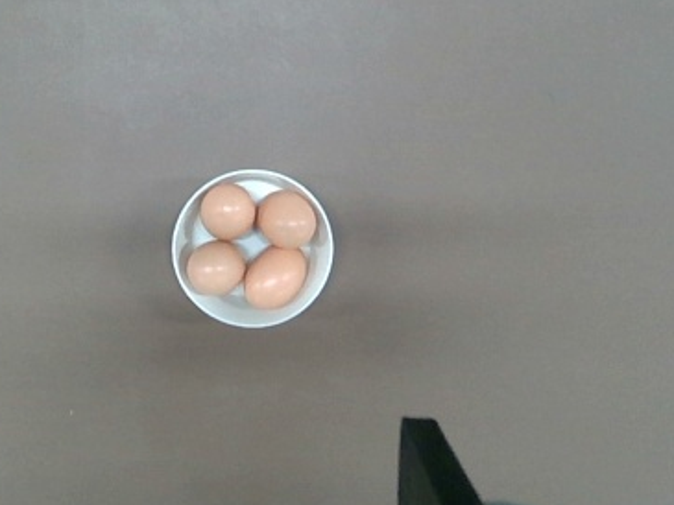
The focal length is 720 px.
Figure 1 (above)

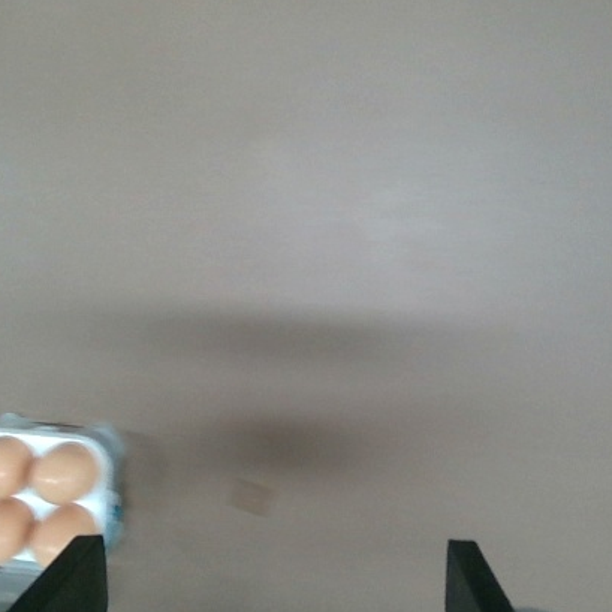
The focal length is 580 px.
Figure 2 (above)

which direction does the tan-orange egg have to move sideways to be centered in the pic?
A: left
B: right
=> B
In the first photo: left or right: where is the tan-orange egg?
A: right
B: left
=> B
